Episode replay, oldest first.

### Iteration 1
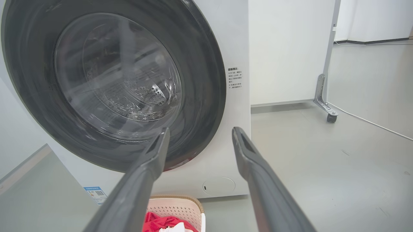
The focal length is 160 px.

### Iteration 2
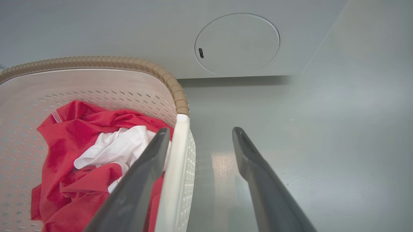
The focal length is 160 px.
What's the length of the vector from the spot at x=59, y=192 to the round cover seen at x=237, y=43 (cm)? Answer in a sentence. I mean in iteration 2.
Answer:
Taking depth into account, the spot at x=59, y=192 and the round cover seen at x=237, y=43 are 29.3 cm apart.
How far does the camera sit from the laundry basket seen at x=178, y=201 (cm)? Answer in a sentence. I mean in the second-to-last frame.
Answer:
The distance from the camera to the laundry basket seen at x=178, y=201 is 47.7 cm.
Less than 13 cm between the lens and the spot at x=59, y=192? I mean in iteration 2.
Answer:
Nope
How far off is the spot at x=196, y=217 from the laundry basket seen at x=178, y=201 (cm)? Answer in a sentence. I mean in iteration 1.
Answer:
The distance from the laundry basket seen at x=178, y=201 to the spot at x=196, y=217 is 6.9 cm.
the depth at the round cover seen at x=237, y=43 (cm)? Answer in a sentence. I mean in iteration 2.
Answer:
Seen from the camera, the round cover seen at x=237, y=43 lies at a depth of 21.2 cm.
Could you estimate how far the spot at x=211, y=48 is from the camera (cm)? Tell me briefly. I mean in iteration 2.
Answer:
The spot at x=211, y=48 is at a depth of 21.9 cm.
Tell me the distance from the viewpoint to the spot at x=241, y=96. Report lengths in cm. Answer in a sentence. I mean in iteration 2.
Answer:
The camera sees the spot at x=241, y=96 at a depth of 29.6 cm.
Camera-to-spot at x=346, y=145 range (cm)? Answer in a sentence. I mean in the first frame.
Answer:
The estimated depth of the spot at x=346, y=145 from the camera is 76.1 cm.
